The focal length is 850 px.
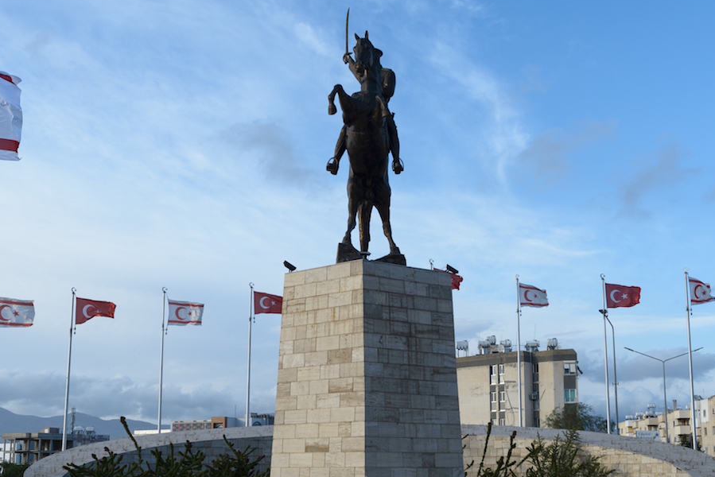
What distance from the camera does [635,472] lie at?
20008 mm

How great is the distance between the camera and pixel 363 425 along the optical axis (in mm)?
12697

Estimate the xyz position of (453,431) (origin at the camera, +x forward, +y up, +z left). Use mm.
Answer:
(13714, -3149, -1572)

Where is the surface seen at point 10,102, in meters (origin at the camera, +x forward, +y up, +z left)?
(14.54, 2.23, 5.76)

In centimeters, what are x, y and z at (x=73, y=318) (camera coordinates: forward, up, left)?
(3335, -313, 1102)

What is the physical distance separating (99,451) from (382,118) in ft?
37.1

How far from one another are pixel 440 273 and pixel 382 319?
1.69 meters

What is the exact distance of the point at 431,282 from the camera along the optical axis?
14.5 m

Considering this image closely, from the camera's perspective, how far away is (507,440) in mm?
21436

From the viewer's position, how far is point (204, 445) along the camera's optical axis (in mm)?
20657

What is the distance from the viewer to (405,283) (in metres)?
14.1

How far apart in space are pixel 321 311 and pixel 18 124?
19.6ft

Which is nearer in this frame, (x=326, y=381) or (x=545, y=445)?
(x=326, y=381)

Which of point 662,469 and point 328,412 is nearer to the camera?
point 328,412

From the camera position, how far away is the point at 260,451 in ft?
68.9

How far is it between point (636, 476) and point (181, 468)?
10.7m

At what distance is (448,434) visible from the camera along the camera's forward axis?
1363 centimetres

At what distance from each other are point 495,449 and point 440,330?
8.05m

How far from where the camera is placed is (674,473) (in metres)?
19.5

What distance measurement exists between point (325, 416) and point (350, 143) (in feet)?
15.9
